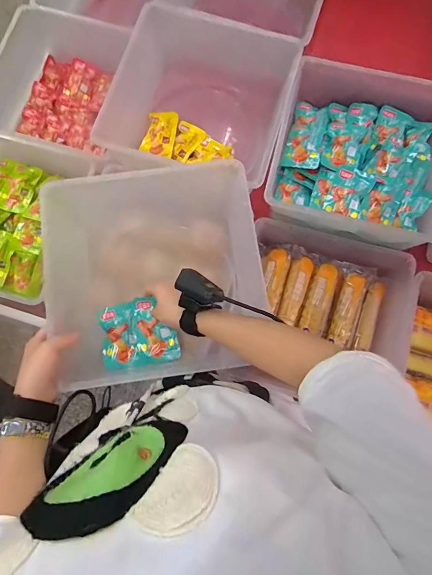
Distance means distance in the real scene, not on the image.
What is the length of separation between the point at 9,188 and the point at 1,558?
0.692 metres

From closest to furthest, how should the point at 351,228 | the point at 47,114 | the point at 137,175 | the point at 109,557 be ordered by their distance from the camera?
the point at 109,557, the point at 137,175, the point at 351,228, the point at 47,114

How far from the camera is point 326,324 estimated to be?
26.16 inches

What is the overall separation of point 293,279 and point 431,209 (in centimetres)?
25.4

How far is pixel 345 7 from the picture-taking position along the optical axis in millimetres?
649

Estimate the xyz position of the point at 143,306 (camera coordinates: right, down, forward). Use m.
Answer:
(-0.117, 0.030, 0.586)

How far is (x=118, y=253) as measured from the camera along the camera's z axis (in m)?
0.646

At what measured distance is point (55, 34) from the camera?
85.0 centimetres

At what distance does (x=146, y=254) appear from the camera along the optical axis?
0.658 metres

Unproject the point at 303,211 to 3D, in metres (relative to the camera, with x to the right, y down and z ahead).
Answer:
(0.148, -0.130, 0.614)

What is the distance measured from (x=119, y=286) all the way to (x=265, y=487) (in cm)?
49.1

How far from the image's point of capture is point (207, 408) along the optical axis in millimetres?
380

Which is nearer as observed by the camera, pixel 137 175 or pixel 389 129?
pixel 137 175

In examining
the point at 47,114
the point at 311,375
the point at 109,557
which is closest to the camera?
the point at 109,557

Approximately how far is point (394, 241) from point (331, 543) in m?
0.537

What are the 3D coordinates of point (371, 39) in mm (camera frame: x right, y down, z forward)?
(278, -445, 648)

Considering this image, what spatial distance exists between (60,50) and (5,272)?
0.567 m

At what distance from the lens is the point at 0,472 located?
0.393 m

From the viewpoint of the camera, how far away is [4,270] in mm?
718

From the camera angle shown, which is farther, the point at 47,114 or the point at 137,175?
the point at 47,114

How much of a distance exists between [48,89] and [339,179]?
2.246 ft

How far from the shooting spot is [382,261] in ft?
2.149

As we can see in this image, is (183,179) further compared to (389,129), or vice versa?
(389,129)
